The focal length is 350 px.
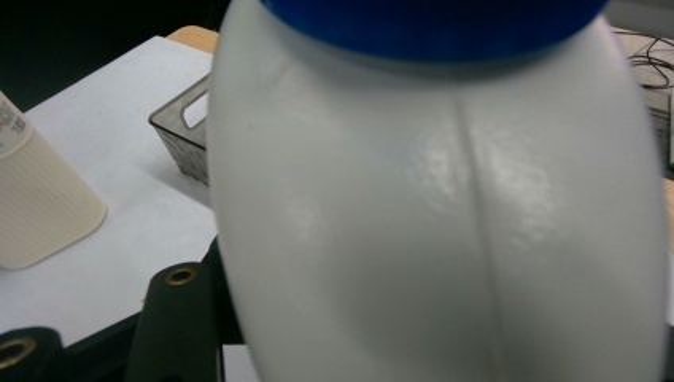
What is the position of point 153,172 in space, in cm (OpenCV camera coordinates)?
(-20.8, -2.0, 39.2)

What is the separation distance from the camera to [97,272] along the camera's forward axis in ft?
1.05

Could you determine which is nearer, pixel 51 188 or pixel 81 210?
pixel 51 188

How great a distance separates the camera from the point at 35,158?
0.28 metres

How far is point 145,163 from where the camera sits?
0.40 m

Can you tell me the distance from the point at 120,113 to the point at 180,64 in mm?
123

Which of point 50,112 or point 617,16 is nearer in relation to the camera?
point 50,112

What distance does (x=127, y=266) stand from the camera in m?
0.32

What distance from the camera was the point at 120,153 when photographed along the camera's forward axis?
0.41 metres

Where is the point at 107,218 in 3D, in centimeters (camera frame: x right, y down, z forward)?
(-23.8, 2.9, 35.6)

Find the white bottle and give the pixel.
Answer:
[445,207]

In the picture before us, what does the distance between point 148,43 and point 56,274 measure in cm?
40.4

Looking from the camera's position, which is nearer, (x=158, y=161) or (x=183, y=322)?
(x=183, y=322)

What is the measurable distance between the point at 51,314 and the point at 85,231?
79 mm

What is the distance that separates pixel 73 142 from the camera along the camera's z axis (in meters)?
0.43

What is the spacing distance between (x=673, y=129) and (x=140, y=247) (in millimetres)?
1738

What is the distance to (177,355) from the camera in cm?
5.2

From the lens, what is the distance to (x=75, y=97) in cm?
48.1
